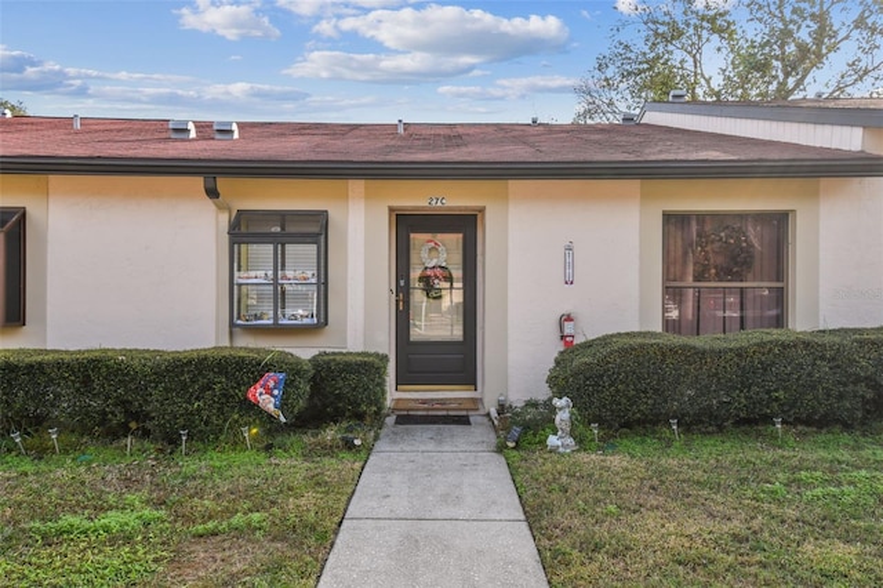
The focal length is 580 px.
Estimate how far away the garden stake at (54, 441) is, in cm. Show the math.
Endpoints: (53, 428), (55, 454)
Actual size ~ 22.7 cm
Size in pixels = sqrt((55 - 53)**2 + (454 - 428)**2) = 26 px
Depth = focal length * actual size / size in pixels = 580 * 22.7 / 26 = 506.4 cm
